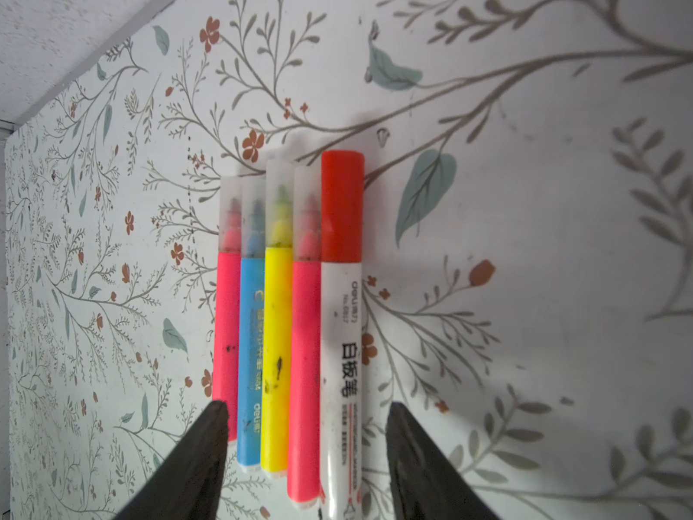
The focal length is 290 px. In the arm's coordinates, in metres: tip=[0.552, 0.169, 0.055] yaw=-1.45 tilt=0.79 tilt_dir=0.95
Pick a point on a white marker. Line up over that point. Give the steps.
White marker: pixel (340, 338)
Where the gripper would land: (328, 400)
Error right in the image ≈ 0.005 m
Error up in the image ≈ 0.022 m
Image right, in the arm's axes = (cos(yaw), sin(yaw)) = (cos(-1.45), sin(-1.45)) = (0.121, -0.993)
Image up, in the arm's axes = (-sin(yaw), cos(yaw)) = (0.993, 0.121)
Move = error right × image right + error up × image up = 0.005 × (0.121, -0.993) + 0.022 × (0.993, 0.121) = (0.022, -0.002) m
New position = tip + move = (0.552, 0.169) + (0.022, -0.002) = (0.574, 0.167) m
Length of the move = √(0.022² + (-0.002)²) = 0.022 m
Lined up before the move (within 0.02 m)? 0.022 ≥ 0.02, so no
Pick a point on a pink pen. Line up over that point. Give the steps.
Pink pen: pixel (225, 324)
Where the gripper would land: (328, 400)
Error right in the image ≈ -0.064 m
Error up in the image ≈ 0.019 m
Image right, in the arm's axes = (cos(yaw), sin(yaw)) = (cos(-1.45), sin(-1.45)) = (0.121, -0.993)
Image up, in the arm's axes = (-sin(yaw), cos(yaw)) = (0.993, 0.121)
Move = error right × image right + error up × image up = -0.064 × (0.121, -0.993) + 0.019 × (0.993, 0.121) = (0.011, 0.066) m
New position = tip + move = (0.552, 0.169) + (0.011, 0.066) = (0.563, 0.235) m
Length of the move = √(0.011² + 0.066²) = 0.067 m
Lined up before the move (within 0.02 m)? 0.067 ≥ 0.02, so no
